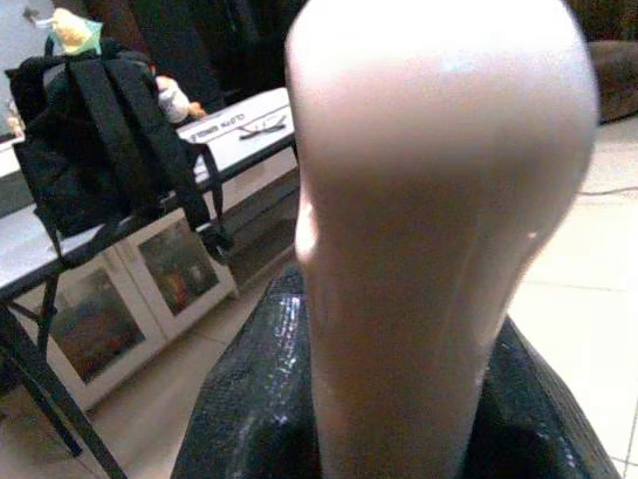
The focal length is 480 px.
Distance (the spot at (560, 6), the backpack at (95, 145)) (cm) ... 83.3
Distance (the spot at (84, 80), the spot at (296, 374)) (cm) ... 78.9
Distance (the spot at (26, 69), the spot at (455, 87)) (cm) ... 87.2
